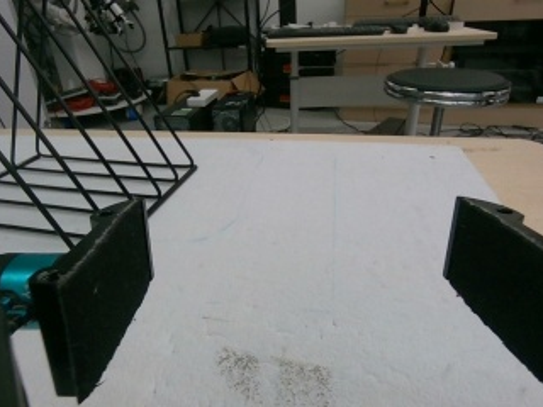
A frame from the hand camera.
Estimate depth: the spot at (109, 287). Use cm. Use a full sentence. Seen from the camera, the spot at (109, 287) lies at a depth of 7.7 centimetres.
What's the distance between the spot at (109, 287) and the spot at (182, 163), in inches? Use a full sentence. The real-world distance between the spot at (109, 287) and the spot at (182, 163) is approximately 11.8 inches.
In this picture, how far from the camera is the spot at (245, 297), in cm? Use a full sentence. The range from the camera to the spot at (245, 297) is 20.1 centimetres.
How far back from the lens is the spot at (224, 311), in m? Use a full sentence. Relative to the camera, the spot at (224, 311) sits at a depth of 0.193 metres.
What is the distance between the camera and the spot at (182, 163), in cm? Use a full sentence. The spot at (182, 163) appears at a camera distance of 36.7 centimetres.
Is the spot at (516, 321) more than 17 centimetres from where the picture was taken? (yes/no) no
